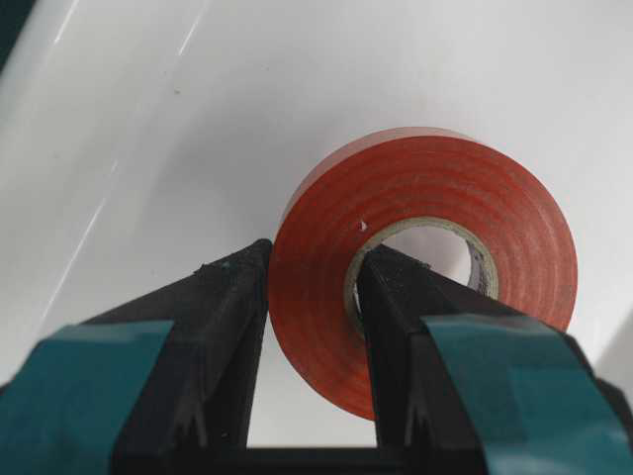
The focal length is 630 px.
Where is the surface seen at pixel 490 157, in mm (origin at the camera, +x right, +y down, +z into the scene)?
(38, -15, 131)

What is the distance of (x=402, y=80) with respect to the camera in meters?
0.19

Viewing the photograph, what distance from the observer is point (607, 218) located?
199 millimetres

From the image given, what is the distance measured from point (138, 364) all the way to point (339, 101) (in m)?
0.13

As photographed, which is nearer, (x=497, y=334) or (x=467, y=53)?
(x=497, y=334)

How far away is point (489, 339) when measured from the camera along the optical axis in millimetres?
87

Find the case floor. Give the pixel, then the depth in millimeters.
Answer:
(149,119), 188 millimeters

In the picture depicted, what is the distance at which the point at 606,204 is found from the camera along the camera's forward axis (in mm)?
199

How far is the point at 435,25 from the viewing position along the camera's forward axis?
0.19 m

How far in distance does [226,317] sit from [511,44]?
0.437 ft

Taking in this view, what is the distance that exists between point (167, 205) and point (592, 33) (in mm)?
139

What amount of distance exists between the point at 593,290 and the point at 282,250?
119 millimetres

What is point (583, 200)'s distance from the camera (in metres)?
0.20

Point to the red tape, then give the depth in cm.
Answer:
(435, 188), 13.3 cm

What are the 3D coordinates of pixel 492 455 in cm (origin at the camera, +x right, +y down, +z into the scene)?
(2.0, 2.4, 6.8)

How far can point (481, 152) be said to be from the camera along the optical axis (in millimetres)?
130

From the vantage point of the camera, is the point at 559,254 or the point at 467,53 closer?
the point at 559,254

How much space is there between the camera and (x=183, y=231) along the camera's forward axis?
0.20 metres

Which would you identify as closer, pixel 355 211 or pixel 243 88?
pixel 355 211
